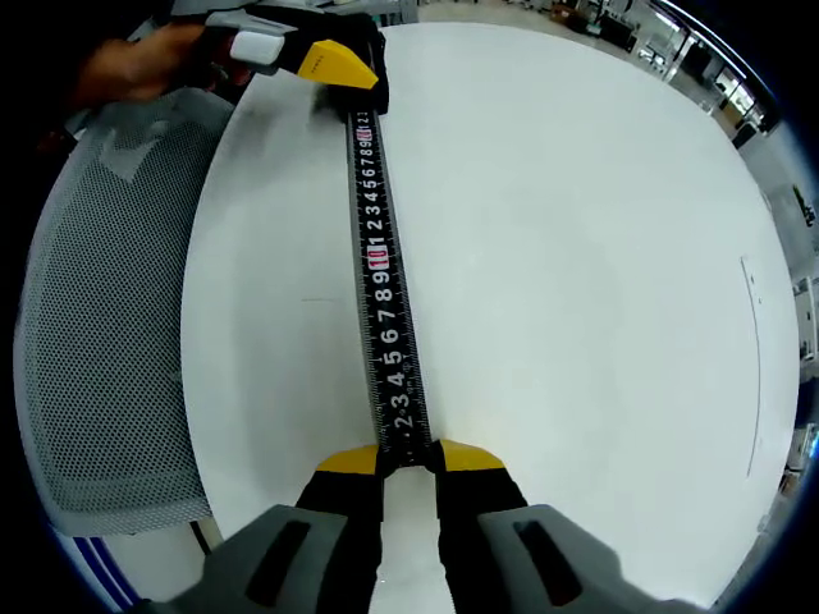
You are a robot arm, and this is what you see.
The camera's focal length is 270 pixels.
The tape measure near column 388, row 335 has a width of 0.025m.
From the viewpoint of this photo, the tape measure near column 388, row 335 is 0.125m away.
